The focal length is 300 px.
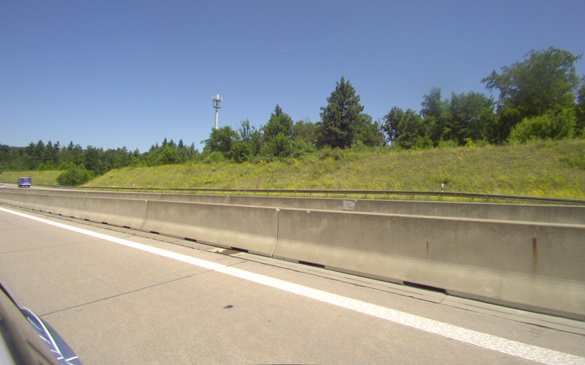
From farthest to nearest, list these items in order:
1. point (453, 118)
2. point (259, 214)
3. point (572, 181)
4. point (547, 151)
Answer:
point (453, 118)
point (547, 151)
point (572, 181)
point (259, 214)

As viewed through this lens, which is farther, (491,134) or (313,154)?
(491,134)

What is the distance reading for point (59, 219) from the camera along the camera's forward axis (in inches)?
562

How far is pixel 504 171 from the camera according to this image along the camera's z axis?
1012 inches

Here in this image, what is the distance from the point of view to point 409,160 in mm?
33009

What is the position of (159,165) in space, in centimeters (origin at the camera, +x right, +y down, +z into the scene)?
(-3189, -394, 7525)

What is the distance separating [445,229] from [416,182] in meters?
26.4

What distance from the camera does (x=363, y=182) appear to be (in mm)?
32509

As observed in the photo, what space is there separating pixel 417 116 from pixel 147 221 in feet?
256

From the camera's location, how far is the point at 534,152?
1032 inches

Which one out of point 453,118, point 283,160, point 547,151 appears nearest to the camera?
point 547,151

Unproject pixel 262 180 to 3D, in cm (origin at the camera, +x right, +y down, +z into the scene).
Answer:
(-372, -10, 4385)

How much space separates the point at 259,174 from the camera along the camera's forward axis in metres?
45.7

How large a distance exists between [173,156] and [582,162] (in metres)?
70.2

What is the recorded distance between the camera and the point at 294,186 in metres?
37.7

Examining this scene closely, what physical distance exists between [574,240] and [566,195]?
2236 cm

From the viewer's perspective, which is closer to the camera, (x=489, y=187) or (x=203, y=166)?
(x=489, y=187)

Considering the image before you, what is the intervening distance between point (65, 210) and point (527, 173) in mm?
31864

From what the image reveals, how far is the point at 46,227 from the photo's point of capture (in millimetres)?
11249

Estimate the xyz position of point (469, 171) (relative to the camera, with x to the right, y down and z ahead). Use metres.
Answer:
(16.41, -0.92, 27.51)

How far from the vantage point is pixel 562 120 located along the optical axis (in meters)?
28.2

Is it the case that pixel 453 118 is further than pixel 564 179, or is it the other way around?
pixel 453 118

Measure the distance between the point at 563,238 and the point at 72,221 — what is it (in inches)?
638
